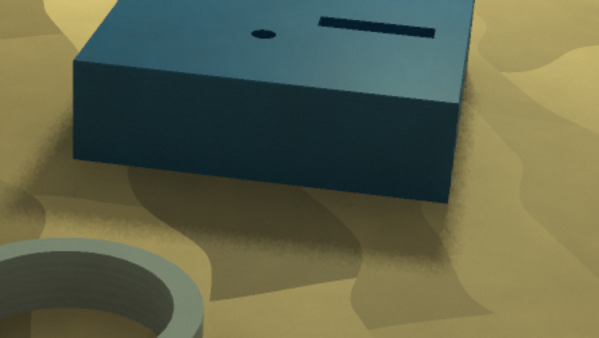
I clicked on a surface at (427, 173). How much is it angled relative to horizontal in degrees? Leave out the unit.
90

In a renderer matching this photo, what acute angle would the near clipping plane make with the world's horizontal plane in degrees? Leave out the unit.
64

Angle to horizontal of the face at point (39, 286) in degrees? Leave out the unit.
90

